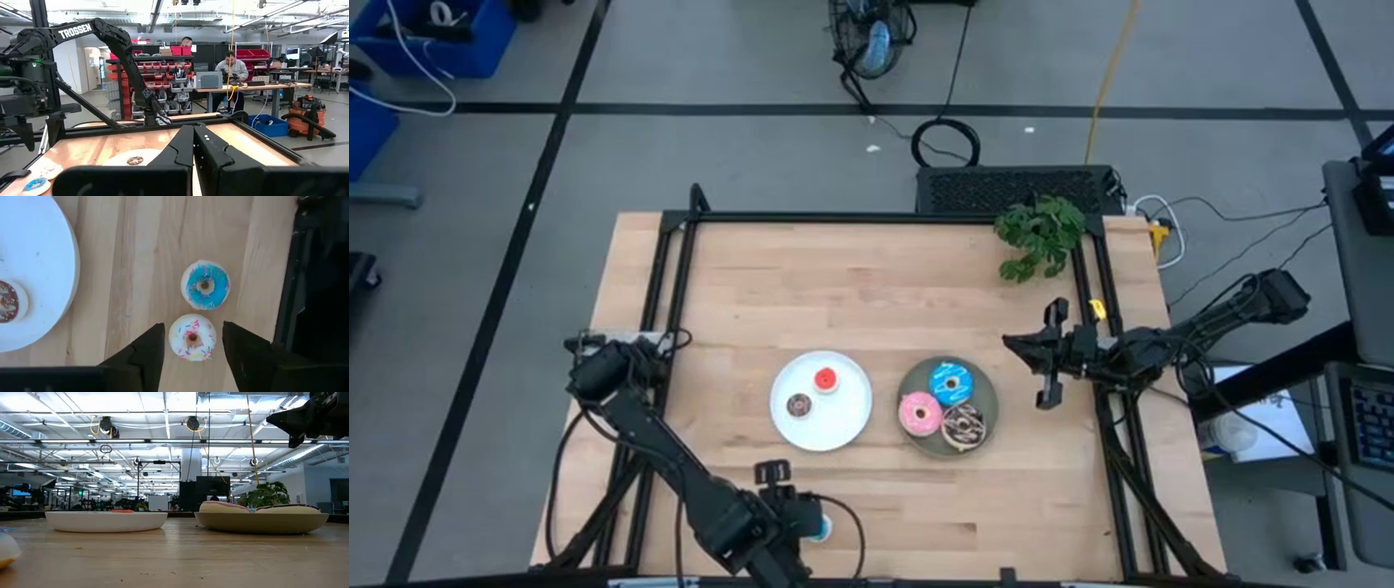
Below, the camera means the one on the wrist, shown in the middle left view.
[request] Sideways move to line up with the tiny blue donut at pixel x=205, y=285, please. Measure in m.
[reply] Estimate: 0.02 metres right.
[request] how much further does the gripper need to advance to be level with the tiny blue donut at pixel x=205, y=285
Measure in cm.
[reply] 8 centimetres from the fingertips.
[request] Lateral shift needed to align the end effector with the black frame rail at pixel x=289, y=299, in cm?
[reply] About 12 centimetres right, I think.
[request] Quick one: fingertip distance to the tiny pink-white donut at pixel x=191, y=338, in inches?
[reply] Something like 3 inches.
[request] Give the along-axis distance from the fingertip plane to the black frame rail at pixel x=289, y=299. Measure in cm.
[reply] I'd say 9 centimetres.
